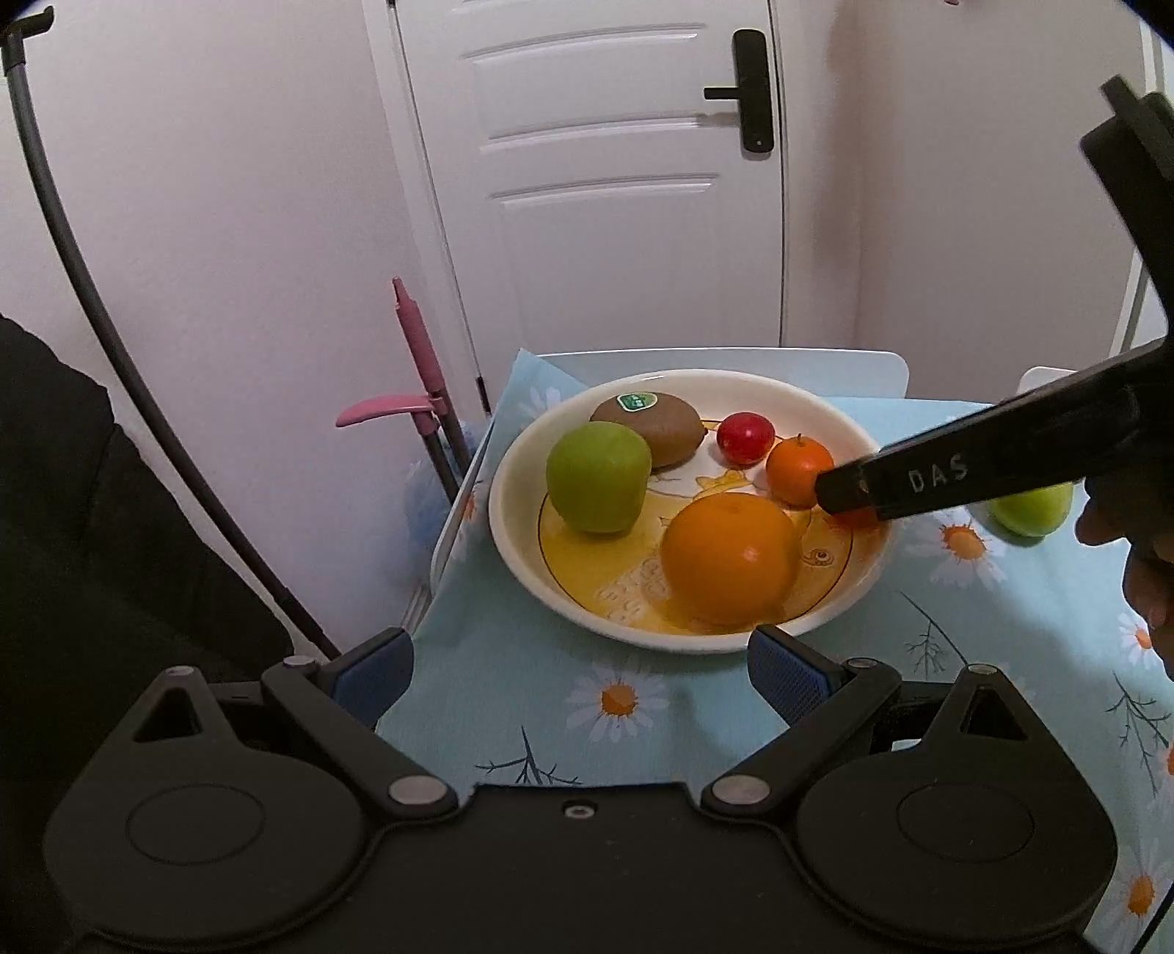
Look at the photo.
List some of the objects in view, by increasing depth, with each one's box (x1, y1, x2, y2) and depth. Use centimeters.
orange fruit: [660, 492, 800, 631]; 20.2 cm
green apple: [989, 483, 1073, 538]; 21.4 cm
green apple: [546, 421, 652, 534]; 24.7 cm
orange fruit: [765, 434, 834, 509]; 25.8 cm
white bowl: [489, 370, 894, 653]; 27.7 cm
small red fruit: [716, 412, 776, 468]; 28.8 cm
brown kiwi: [591, 392, 706, 469]; 28.9 cm
white chair: [1016, 366, 1073, 395]; 29.9 cm
white chair: [542, 347, 908, 398]; 33.7 cm
pink handle: [393, 277, 445, 394]; 45.3 cm
pink handle: [335, 395, 437, 437]; 50.7 cm
black door handle: [704, 29, 775, 154]; 81.3 cm
white door: [396, 0, 783, 399]; 103.4 cm

